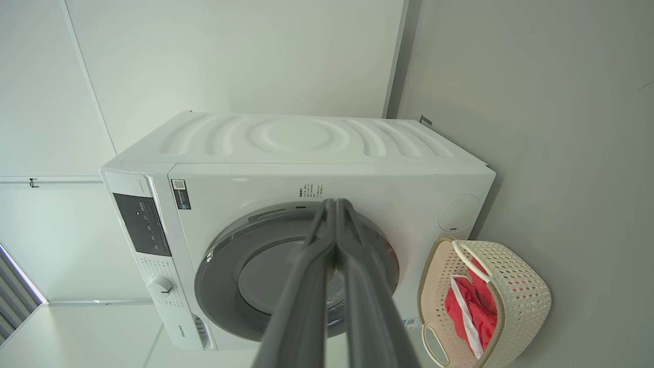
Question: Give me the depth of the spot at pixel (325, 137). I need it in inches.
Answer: approx. 26.3 in

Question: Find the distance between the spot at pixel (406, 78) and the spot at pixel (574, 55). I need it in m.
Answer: approx. 0.708 m

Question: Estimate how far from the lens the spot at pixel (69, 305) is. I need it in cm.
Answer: approx. 165.1 cm

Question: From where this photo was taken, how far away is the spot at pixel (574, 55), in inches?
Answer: approx. 13.9 in

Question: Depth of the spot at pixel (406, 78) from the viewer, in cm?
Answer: approx. 100.3 cm

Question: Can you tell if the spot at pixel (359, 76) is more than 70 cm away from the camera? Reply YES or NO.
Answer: YES

